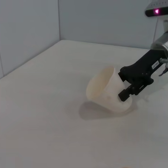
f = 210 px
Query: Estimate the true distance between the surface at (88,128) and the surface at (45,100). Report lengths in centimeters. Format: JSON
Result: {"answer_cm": 14.1}
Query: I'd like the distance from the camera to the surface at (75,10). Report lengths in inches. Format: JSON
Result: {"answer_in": 34.1}
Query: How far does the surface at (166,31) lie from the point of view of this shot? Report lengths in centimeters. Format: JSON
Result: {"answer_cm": 48.4}
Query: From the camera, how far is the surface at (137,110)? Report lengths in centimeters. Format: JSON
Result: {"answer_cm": 48.8}
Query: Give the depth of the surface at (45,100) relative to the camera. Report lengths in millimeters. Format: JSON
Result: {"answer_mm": 511}
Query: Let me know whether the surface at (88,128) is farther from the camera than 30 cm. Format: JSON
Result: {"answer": true}
